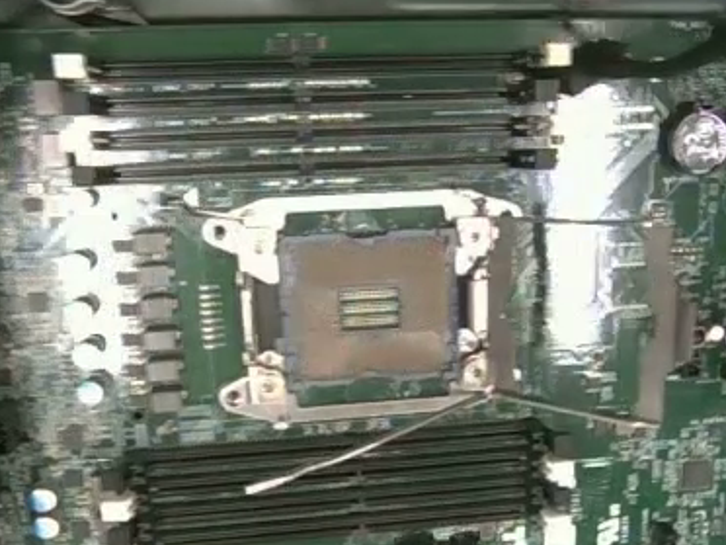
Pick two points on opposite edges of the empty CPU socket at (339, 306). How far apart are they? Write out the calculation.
Physical size ~ 8.8 cm
Edges: (241, 312), (504, 298)
Size in pixels = sqrt((504 - 241)**2 + (312 - 298)**2) = 263 px
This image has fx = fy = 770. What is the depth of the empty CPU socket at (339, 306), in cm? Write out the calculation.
Depth = focal length * physical size / size in pixels = 770 * 8.8 / 263 = 25.8 cm
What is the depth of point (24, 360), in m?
0.246
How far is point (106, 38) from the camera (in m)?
0.228
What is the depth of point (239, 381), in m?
0.255
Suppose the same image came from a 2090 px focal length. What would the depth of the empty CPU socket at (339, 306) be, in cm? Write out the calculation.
Depth = focal length * physical size / size in pixels = 2090 * 8.8 / 263 = 69.9 cm
